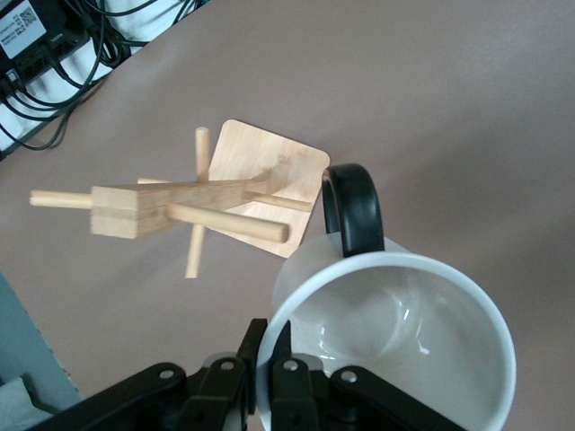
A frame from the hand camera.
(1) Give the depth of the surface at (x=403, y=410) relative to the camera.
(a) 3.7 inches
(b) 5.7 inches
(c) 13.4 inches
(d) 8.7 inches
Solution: (a) 3.7 inches
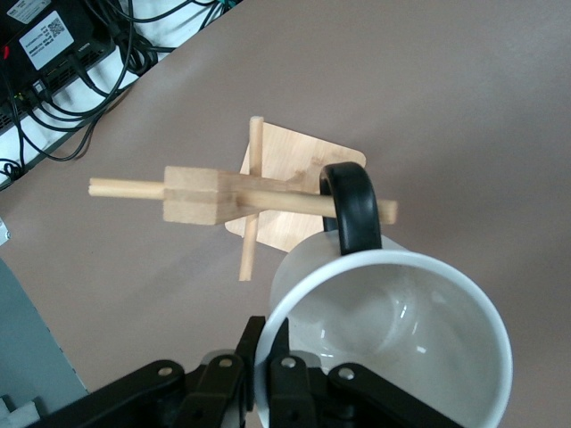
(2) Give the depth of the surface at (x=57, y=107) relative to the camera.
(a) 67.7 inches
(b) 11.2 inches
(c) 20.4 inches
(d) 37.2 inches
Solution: (c) 20.4 inches
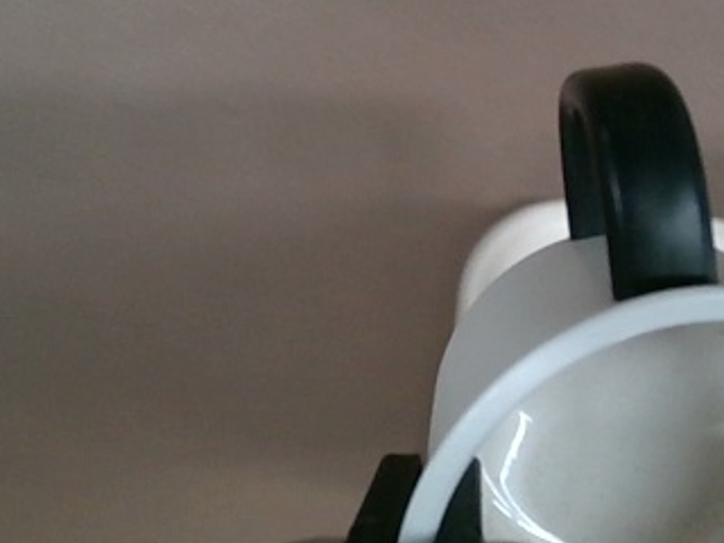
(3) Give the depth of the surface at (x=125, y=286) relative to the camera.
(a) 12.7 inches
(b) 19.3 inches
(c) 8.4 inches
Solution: (a) 12.7 inches
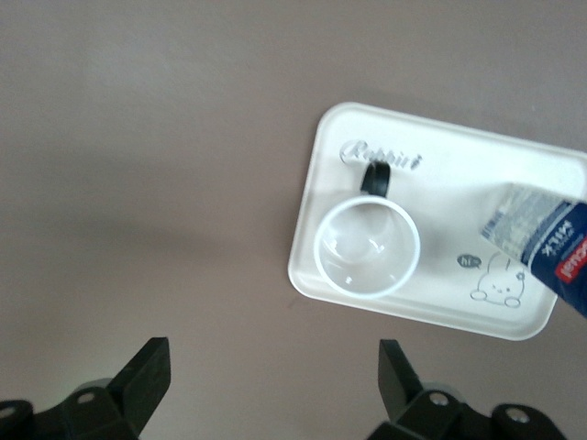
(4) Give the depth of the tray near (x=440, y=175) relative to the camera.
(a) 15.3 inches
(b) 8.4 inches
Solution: (a) 15.3 inches
